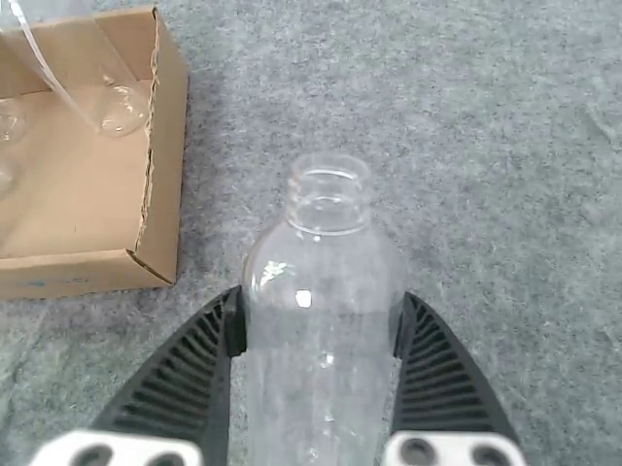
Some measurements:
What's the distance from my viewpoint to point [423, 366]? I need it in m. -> Maybe 0.102 m.
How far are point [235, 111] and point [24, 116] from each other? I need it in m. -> I'd say 0.155 m.
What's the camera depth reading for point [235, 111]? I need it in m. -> About 0.315 m from the camera.
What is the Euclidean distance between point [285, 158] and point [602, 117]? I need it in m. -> ~0.213 m
